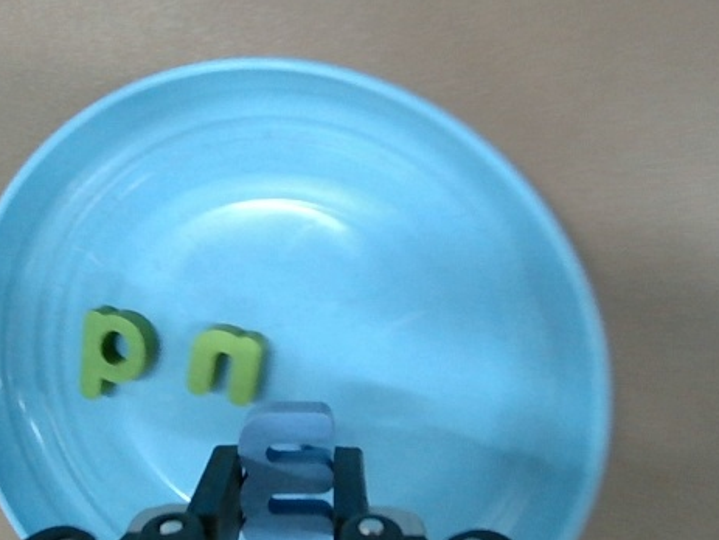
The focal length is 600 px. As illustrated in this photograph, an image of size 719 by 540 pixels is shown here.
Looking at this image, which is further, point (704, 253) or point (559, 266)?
point (704, 253)

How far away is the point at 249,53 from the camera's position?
0.619ft

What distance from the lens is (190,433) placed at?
20.7 cm

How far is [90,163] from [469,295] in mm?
124

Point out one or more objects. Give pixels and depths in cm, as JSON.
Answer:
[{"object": "blue plate", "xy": [472, 253], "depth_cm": 18.4}, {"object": "pale blue letter", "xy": [289, 475], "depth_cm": 14.7}]

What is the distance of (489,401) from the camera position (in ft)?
0.631

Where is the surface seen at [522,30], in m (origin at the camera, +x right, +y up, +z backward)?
(0.048, 0.071, -0.180)

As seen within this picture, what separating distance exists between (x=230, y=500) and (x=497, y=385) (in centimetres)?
9.1

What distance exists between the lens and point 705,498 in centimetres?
19.9

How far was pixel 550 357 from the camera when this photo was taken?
0.179 m

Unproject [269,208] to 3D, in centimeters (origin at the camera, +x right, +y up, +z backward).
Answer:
(-2.9, 2.0, -19.1)

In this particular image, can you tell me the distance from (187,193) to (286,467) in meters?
0.094

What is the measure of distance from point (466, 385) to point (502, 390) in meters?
0.011

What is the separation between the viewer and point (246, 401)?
0.194m

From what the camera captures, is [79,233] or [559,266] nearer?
[559,266]

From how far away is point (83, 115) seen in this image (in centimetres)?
16.8

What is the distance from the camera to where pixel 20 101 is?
19.8 cm

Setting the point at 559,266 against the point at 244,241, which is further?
the point at 244,241
